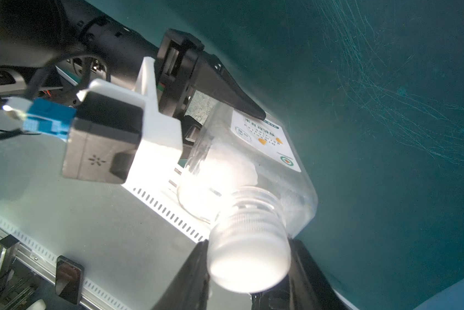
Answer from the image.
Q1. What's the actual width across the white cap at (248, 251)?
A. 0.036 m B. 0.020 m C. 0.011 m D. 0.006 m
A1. A

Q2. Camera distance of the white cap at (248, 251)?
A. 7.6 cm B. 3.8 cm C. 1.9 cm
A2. A

